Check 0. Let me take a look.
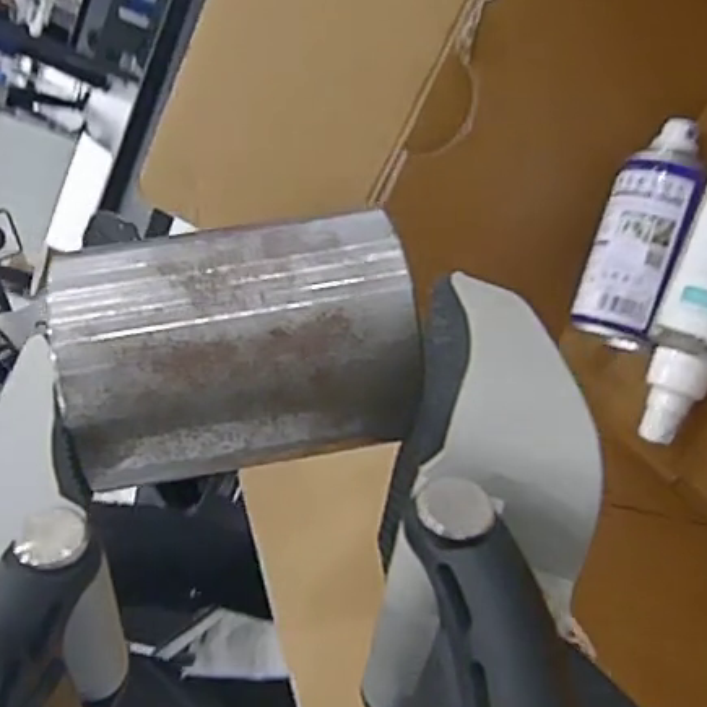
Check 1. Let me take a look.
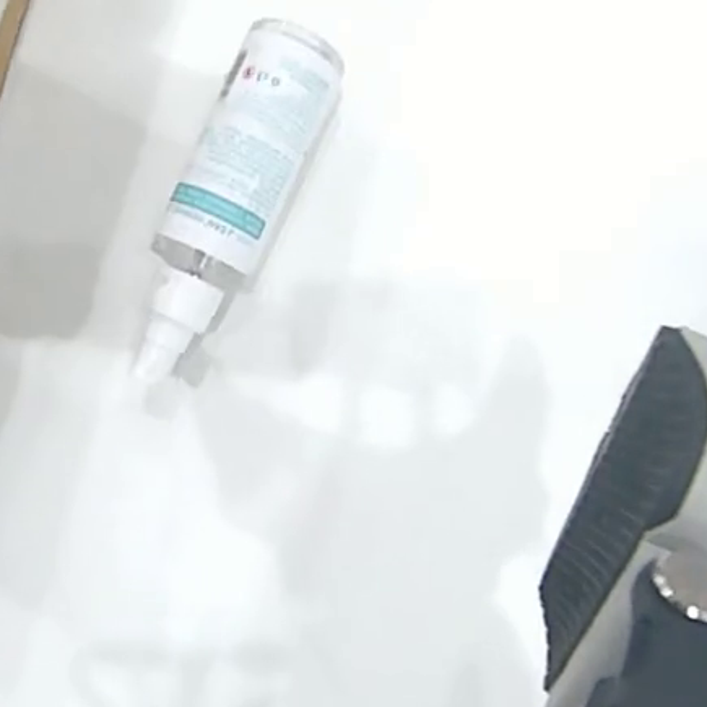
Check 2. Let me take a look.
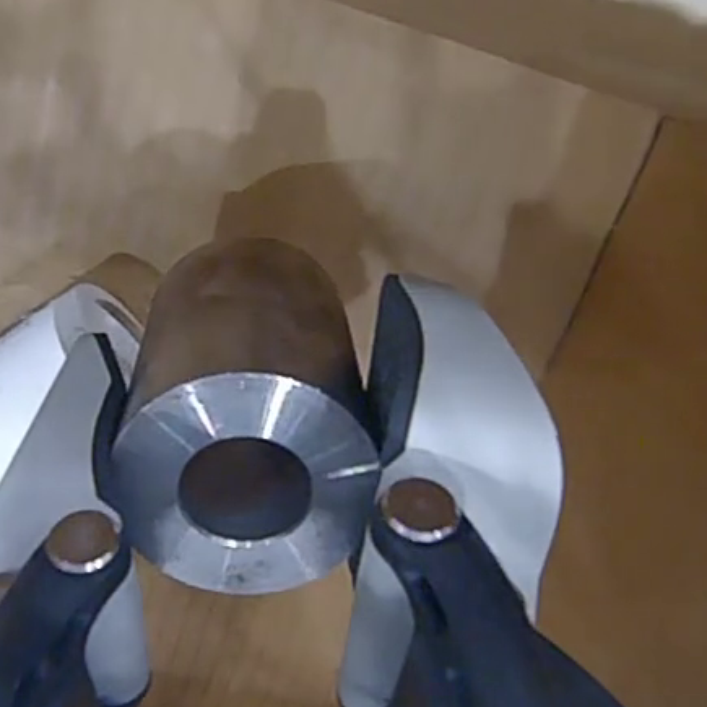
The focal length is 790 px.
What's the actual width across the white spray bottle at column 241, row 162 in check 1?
~4.1 centimeters
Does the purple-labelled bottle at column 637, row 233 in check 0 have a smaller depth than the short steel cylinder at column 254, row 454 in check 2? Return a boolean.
False
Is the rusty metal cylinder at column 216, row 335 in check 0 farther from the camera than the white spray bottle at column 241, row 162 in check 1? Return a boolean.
False
